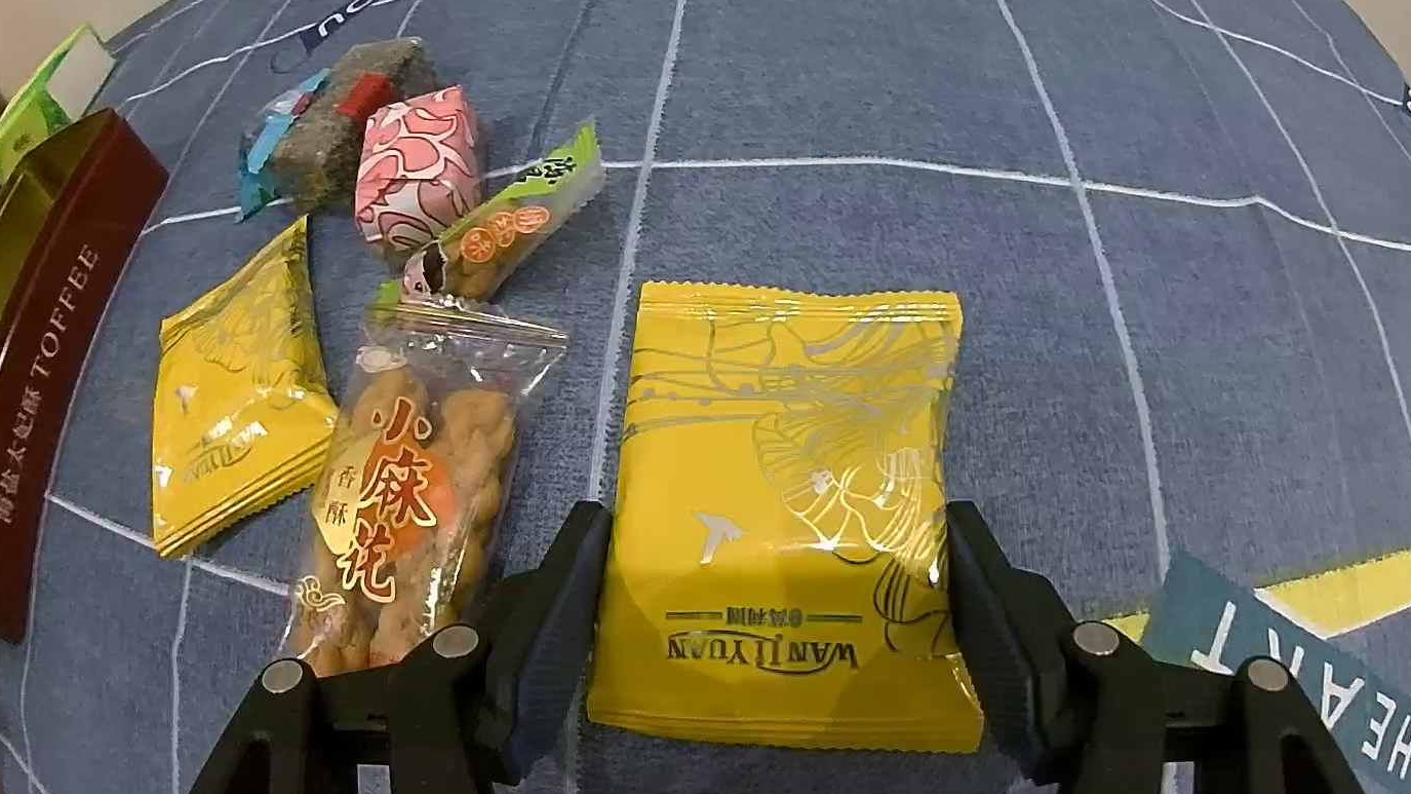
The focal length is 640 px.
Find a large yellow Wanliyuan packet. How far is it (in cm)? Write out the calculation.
Location: (786, 439)
Endpoints: (614, 511), (946, 523)
Span in the image = √((946 − 614)² + (523 − 511)²) = 332 px
True span ≈ 6.0 cm
Distance from the camera = focal length × true span / span in the image = 640 × 6.0 / 332 = 11.6 cm
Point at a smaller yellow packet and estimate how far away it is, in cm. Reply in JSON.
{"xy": [232, 418], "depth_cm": 11.6}
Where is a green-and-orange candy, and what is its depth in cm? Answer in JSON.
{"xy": [509, 223], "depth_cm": 13.1}
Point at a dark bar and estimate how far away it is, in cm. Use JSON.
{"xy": [365, 110], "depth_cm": 15.4}
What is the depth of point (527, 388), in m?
0.131
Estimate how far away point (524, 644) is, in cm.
7.4
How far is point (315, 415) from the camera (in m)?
0.122
